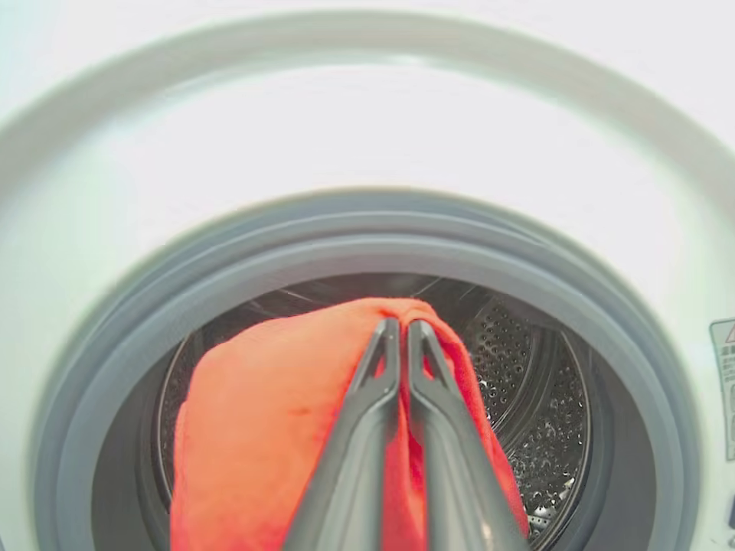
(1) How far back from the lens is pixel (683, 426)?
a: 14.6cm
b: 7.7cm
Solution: a: 14.6cm
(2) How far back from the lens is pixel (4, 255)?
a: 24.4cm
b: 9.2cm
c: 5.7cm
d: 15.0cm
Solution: d: 15.0cm
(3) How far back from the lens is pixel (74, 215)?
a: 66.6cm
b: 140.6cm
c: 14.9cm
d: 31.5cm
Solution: c: 14.9cm
